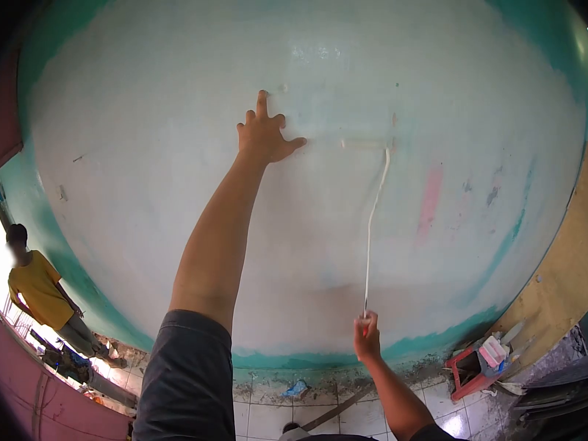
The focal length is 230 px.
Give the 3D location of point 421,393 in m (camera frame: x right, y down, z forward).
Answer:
(0.893, 1.234, 1.065)

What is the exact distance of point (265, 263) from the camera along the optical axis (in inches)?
28.99

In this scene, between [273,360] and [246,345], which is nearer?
[246,345]

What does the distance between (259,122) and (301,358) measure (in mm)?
1317

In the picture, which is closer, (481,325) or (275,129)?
(275,129)

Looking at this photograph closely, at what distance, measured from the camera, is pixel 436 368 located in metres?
1.18

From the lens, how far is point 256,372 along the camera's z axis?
133.7 cm

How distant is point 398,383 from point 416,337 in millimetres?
936

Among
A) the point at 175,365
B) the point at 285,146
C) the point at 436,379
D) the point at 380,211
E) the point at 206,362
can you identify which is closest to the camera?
the point at 175,365

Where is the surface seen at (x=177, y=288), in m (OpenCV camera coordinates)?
(-0.134, 0.076, 0.226)

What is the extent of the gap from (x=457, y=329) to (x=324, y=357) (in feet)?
3.06

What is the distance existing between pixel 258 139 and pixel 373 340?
21.32 inches

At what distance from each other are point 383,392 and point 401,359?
119.6cm

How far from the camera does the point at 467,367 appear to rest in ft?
3.32

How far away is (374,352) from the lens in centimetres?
48.2

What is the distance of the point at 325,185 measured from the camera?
584mm

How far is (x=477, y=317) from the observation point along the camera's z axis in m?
1.03

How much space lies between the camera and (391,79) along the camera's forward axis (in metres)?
0.41

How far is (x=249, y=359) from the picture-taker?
124.3 cm

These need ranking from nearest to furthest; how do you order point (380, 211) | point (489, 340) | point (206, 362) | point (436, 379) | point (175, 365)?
point (175, 365) → point (206, 362) → point (380, 211) → point (489, 340) → point (436, 379)

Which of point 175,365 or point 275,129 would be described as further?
point 275,129

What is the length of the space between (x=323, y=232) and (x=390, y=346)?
1.00 meters

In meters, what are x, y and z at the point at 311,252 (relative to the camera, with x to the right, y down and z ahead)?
(0.054, 0.100, 0.711)
